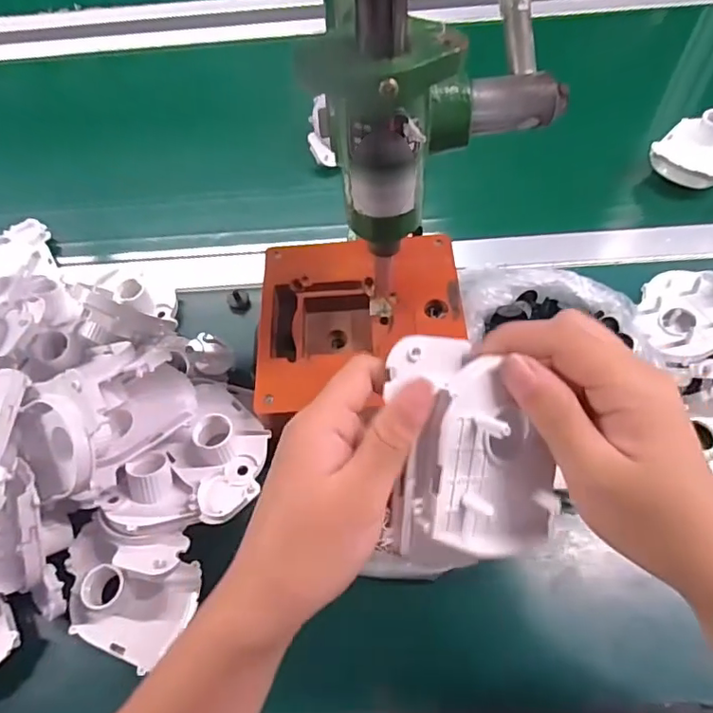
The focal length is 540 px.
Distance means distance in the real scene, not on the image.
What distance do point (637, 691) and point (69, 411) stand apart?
38.3cm

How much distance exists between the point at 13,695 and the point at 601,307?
0.51 metres

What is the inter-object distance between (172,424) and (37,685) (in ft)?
0.62

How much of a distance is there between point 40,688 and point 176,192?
5.803ft

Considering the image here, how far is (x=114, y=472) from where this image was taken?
356 millimetres

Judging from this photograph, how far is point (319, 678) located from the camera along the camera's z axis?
329 mm

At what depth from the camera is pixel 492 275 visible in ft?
1.49

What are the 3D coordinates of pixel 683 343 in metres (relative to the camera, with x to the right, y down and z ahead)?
(0.256, -0.010, 0.424)

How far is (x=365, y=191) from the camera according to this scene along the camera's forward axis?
27.9 centimetres

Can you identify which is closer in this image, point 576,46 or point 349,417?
point 349,417

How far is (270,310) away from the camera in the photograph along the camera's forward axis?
1.333 ft

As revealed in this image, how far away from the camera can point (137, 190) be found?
5.829ft

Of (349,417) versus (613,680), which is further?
(613,680)

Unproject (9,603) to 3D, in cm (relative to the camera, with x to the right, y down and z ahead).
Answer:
(-23.5, 16.7, 36.7)

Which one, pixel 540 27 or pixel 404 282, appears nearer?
pixel 404 282

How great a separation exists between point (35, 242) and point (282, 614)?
471 millimetres

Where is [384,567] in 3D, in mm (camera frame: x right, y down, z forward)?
(19, 140, 360)

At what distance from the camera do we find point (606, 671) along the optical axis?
1.109 ft

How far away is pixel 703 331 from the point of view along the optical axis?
1.392 ft

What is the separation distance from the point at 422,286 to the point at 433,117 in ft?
0.51

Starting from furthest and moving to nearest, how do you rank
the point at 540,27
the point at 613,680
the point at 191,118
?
the point at 191,118 → the point at 540,27 → the point at 613,680

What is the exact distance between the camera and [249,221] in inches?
81.27

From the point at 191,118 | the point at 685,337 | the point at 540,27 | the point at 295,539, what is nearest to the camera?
the point at 295,539
